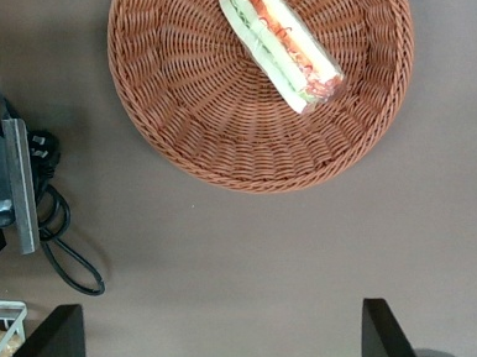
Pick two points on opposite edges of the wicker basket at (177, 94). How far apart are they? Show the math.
True size: about 29.1 cm
Opposite edges: (108, 40), (413, 40)
Apparent size = 413 - 108 = 305 px
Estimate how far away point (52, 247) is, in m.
0.603
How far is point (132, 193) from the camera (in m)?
0.577
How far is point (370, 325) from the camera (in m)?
0.137
